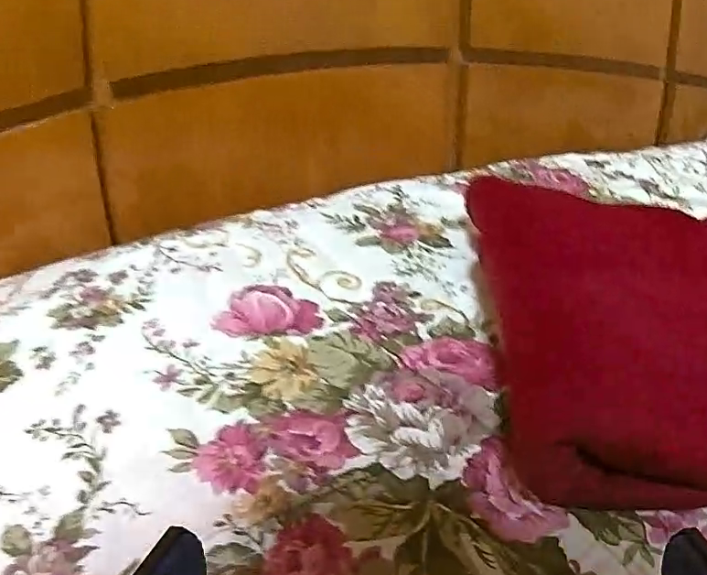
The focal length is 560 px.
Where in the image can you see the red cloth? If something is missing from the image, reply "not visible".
(672, 352)
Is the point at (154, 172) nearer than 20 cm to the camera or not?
No
